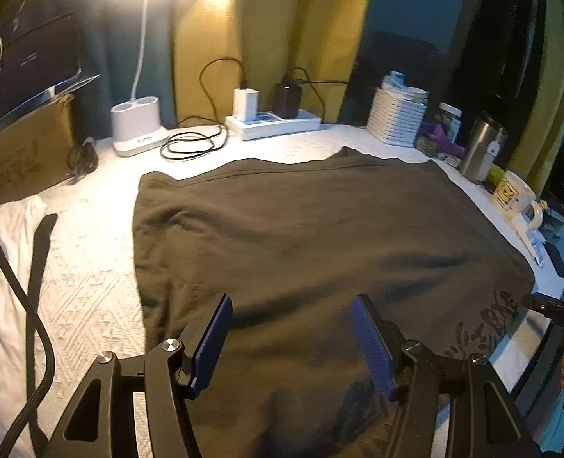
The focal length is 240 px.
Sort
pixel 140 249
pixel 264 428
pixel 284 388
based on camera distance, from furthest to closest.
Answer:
pixel 140 249
pixel 284 388
pixel 264 428

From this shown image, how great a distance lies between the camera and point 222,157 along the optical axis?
0.34 metres

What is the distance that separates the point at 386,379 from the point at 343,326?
9.6cm

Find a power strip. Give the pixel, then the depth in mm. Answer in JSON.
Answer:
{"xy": [272, 123], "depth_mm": 405}

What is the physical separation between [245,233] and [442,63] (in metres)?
0.76

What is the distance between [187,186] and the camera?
10.56 inches

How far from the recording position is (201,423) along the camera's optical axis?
100 mm

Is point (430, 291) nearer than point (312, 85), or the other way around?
point (430, 291)

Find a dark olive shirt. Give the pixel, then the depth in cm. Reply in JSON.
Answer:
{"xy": [314, 245], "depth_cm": 23.1}

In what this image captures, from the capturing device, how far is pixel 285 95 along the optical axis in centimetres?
39.5

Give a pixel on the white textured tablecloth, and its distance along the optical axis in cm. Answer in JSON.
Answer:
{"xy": [91, 292], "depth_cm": 15.8}

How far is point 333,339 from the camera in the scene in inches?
5.86

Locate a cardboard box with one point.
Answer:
(24, 155)

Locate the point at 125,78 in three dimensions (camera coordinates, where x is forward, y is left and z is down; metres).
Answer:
(0.290, 0.277, -0.266)

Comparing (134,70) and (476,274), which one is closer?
(476,274)

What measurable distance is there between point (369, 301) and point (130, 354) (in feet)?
0.55

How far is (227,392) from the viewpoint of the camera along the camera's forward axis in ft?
0.39

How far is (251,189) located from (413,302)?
0.708 ft

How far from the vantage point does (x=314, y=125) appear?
0.47m

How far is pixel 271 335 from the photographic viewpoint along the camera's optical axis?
0.15 meters

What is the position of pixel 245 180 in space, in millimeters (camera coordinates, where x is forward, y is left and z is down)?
(289, 45, -59)
